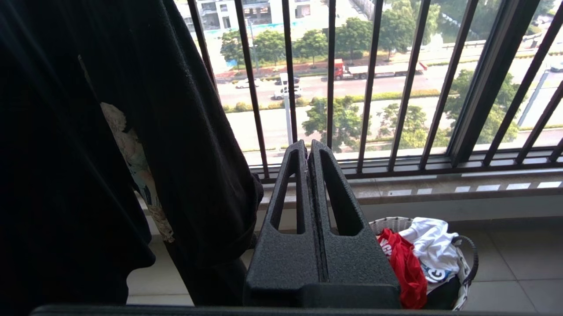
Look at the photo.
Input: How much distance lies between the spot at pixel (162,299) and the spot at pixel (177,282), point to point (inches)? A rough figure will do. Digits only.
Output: 3
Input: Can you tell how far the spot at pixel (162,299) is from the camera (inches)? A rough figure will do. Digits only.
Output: 42
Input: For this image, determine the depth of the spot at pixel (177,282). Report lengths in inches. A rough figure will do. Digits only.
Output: 43
